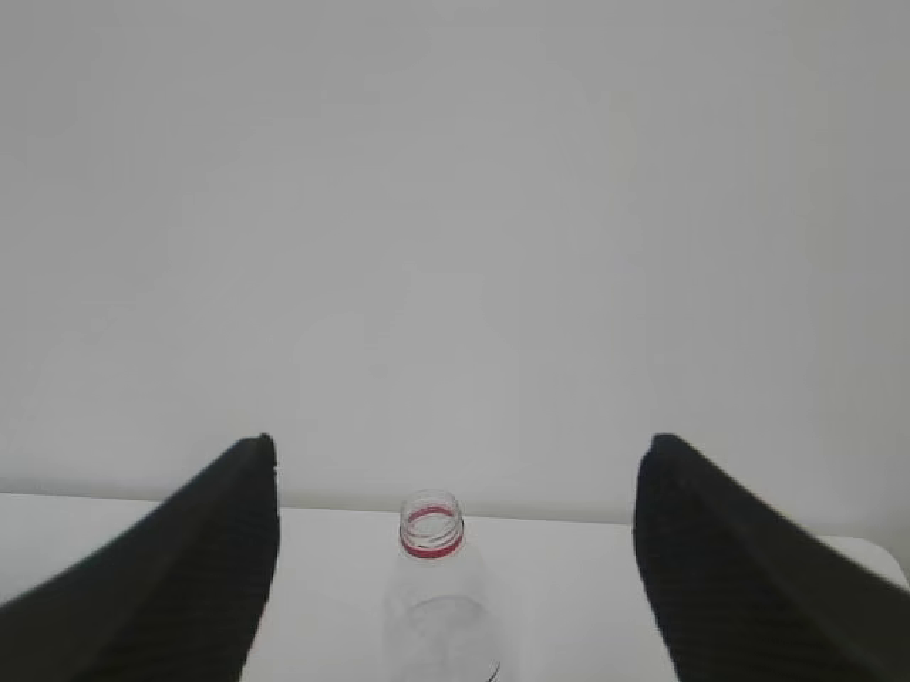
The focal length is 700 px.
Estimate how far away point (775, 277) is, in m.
0.493
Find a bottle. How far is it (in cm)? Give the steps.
Pixel: (434, 598)
Edges: (390, 586), (486, 586)
Size in pixels = 486 - 390 = 96 px
Actual size ~ 4.9 cm
Depth = focal length * actual size / size in pixels = 700 * 4.9 / 96 = 35.7 cm
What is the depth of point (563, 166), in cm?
47.1
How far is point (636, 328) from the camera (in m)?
0.528
